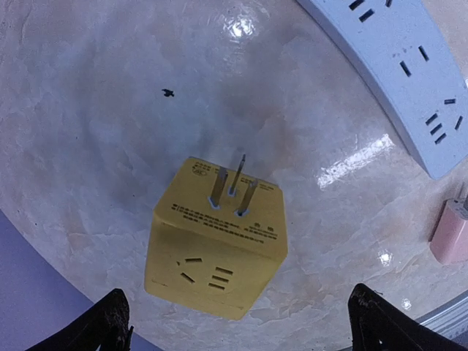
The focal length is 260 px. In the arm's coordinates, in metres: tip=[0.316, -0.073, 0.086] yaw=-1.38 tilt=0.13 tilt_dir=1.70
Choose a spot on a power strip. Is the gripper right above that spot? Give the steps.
Power strip: at (390, 39)
Going straight down, the gripper lands at: (242, 275)
Gap right in the image ≈ 0.061 m
Gap up in the image ≈ 0.100 m
Image right, in the arm's axes = (cos(yaw), sin(yaw)) = (cos(-1.38), sin(-1.38)) = (0.190, -0.982)
Image up, in the arm's axes = (-sin(yaw), cos(yaw)) = (0.982, 0.190)
Move = gap right · image right + gap up · image up = 0.061 · (0.190, -0.982) + 0.100 · (0.982, 0.190) = (0.110, -0.041) m
New position = tip + move = (0.316, -0.073) + (0.110, -0.041) = (0.426, -0.114) m
Length of the move = √(0.110² + (-0.041)²) = 0.117 m
Lined up (within 0.02 m)? 0.117 ≥ 0.02, so no
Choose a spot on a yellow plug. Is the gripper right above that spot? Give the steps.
Yellow plug: at (218, 245)
Going straight down, the gripper lands at: (242, 275)
Gap right in the image ≈ -0.010 m
Gap up in the image ≈ 0.017 m
Image right, in the arm's axes = (cos(yaw), sin(yaw)) = (cos(-1.38), sin(-1.38)) = (0.190, -0.982)
Image up, in the arm's axes = (-sin(yaw), cos(yaw)) = (0.982, 0.190)
Move = gap right · image right + gap up · image up = -0.010 · (0.190, -0.982) + 0.017 · (0.982, 0.190) = (0.015, 0.013) m
New position = tip + move = (0.316, -0.073) + (0.015, 0.013) = (0.331, -0.060) m
Length of the move = √(0.015² + 0.013²) = 0.01985 m
Lined up (within 0.02 m)? 0.01985 < 0.02, so yes
